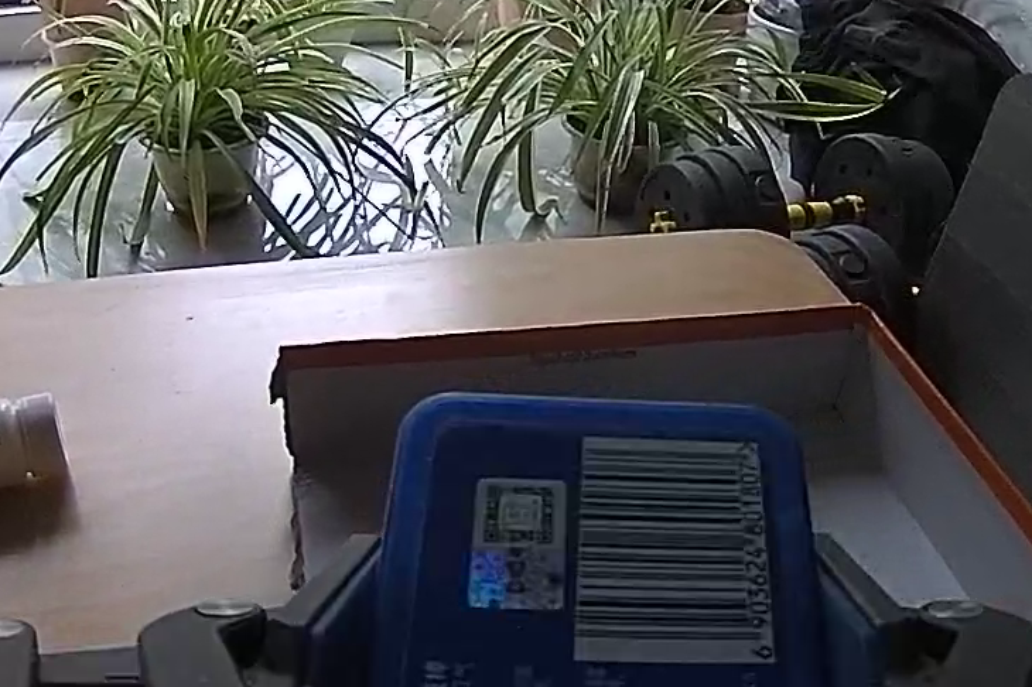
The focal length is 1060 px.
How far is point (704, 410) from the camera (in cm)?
14.5
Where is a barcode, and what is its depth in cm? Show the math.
Location: (670, 563)
Opposite edges: (577, 550), (768, 550)
Apparent size = 768 − 577 = 191 px
Actual size ≈ 2.4 cm
Distance = focal length × actual size / apparent size = 1060 × 2.4 / 191 = 13.3 cm
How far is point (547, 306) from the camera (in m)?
0.48
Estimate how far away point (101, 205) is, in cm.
103.2
